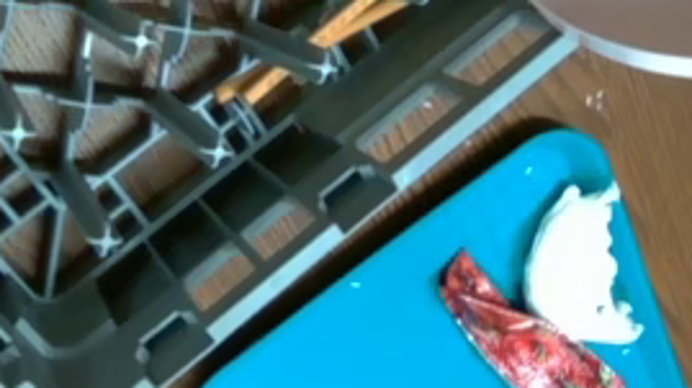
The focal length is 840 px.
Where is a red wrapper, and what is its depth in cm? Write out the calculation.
Pixel: (544, 363)
Endpoints: (501, 373), (542, 321)
Size in the image = sqrt((542 - 501)^2 + (373 - 321)^2) = 66 px
True size ≈ 4.1 cm
Depth = focal length * true size / size in the image = 840 * 4.1 / 66 = 52.2 cm
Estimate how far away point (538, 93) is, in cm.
48.5
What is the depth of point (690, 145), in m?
0.55
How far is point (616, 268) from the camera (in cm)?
54.2
